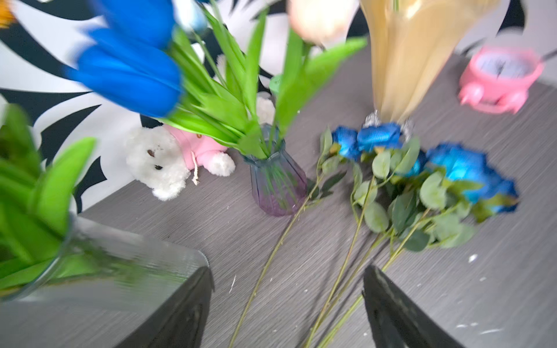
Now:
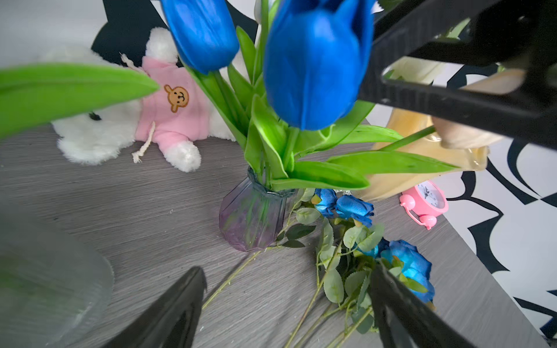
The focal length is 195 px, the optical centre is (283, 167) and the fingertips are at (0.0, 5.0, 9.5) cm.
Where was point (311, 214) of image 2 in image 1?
[333, 162]
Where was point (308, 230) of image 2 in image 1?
[338, 178]
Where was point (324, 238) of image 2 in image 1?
[354, 178]
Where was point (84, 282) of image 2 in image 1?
[185, 266]
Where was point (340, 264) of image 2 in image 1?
[378, 195]
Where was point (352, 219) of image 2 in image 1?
[375, 148]
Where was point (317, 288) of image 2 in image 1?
[358, 224]
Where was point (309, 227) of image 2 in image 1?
[341, 175]
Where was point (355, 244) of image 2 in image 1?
[391, 171]
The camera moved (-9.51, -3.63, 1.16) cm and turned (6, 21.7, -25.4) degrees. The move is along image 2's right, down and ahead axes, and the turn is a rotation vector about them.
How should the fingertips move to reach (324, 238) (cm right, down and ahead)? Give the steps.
Match in image 1: (354, 178)
Lens distortion: small
Without the rotation = (354, 178) rotated by (-6, -21.7, 25.4) degrees = (265, 210)
Shift in x = 265 - 324 = -59 px
Pixels from centre = 265 - 283 = -18 px
Depth = (focal length * move right - pixels from centre * move ahead) / shift = (195 * (-9.51) - (-18) * 1.16) / (-59) = (-1854.45 - (-20.88)) / (-59) = -1833.57 / (-59) = 31.1 cm
Right of the camera: about 6.5 cm
Down from the camera: about 10.5 cm
Offset = (right, down, depth) - fingertips = (6.5, 10.5, 31.1) - (0.0, 5.0, 9.5) = (6.5, 5.5, 21.6) cm
Between the fingers? no
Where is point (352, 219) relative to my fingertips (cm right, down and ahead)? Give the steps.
Match in image 1: (375, 148)
Lens distortion: small
Without the rotation = (375, 148) rotated by (-6, -21.7, 25.4) degrees = (292, 191)
Shift in x = 292 - 352 = -60 px
Pixels from centre = 292 - 283 = 9 px
Depth = (focal length * move right - pixels from centre * move ahead) / shift = (195 * (-9.51) - 9 * 1.16) / (-60) = (-1854.45 - 10.44) / (-60) = -1864.89 / (-60) = 31.1 cm
Right of the camera: about 11.0 cm
Down from the camera: about 7.7 cm
Offset = (right, down, depth) - fingertips = (11.0, 7.7, 31.1) - (0.0, 5.0, 9.5) = (11.0, 2.7, 21.6) cm
Between the fingers? no
